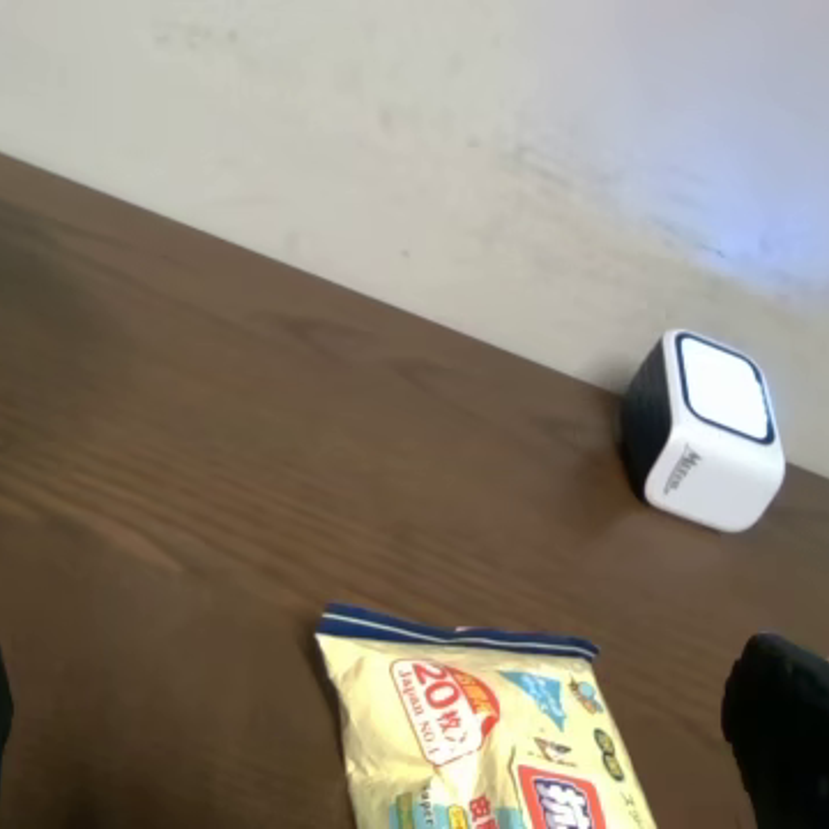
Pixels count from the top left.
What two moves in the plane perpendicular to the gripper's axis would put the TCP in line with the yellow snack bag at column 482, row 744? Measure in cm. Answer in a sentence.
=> To center the yellow snack bag at column 482, row 744 on the tool axis, the gripper moves 4.3cm right and 13.9cm down.
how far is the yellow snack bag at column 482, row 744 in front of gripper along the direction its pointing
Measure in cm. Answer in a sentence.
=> The remaining forward travel before the fingers are even with the yellow snack bag at column 482, row 744 is 10.7cm.
